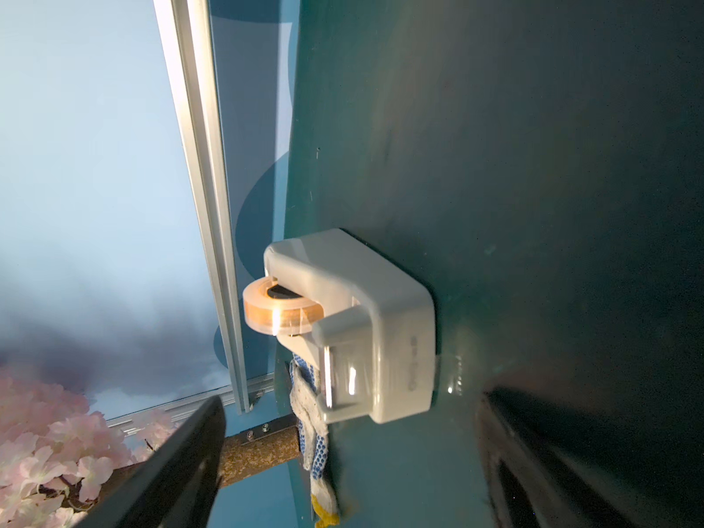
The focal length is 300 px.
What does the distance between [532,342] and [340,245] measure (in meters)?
0.104

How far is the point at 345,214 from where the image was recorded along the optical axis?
0.190 metres

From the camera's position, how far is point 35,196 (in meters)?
0.283

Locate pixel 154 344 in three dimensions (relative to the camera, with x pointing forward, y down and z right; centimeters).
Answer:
(52.6, 13.6, -35.8)

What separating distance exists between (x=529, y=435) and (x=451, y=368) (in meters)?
0.037

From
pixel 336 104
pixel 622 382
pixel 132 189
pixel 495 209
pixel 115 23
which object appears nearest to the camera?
pixel 622 382

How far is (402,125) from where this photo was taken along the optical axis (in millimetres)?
123

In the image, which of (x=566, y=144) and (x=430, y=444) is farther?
(x=430, y=444)

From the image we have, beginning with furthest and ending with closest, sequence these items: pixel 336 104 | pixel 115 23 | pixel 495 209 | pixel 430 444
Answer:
pixel 115 23
pixel 336 104
pixel 430 444
pixel 495 209

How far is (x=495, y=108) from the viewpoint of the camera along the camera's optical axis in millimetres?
84

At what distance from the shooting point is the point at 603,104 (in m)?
0.062

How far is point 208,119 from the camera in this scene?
229 mm

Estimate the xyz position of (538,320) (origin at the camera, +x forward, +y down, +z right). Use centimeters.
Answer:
(8.0, 1.4, 4.9)

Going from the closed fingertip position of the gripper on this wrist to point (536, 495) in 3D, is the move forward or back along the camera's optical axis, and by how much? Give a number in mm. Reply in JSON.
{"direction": "back", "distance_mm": 25}

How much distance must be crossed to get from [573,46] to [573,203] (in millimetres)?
32

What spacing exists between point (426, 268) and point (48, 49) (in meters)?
0.323

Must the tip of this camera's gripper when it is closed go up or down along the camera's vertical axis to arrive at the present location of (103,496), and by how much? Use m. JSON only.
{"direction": "down", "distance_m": 0.214}

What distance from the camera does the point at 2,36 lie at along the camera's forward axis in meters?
0.202

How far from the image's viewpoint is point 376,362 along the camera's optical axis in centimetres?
11.3

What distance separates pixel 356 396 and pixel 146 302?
0.459 metres

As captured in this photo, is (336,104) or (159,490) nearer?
(159,490)

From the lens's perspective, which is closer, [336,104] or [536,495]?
[536,495]

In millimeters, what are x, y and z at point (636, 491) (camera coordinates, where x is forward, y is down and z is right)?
(65, 44, 59)

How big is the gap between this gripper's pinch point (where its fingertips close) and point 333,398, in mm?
16

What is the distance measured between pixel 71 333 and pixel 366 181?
0.518m

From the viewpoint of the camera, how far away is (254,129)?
28.4 cm

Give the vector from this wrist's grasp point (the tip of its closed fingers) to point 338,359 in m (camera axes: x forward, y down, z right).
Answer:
(0.011, -0.015, -0.002)
